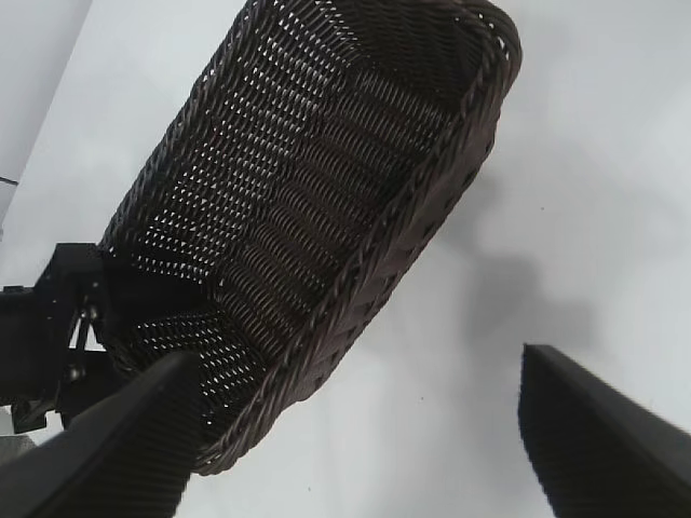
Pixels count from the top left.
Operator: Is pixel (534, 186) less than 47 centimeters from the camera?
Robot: Yep
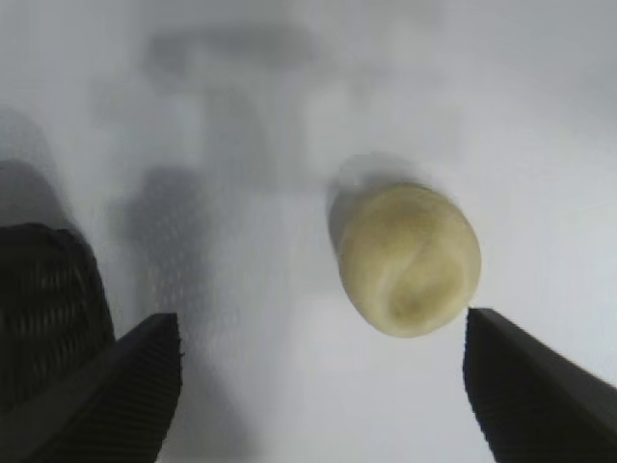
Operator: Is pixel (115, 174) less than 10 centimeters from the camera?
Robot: Nope
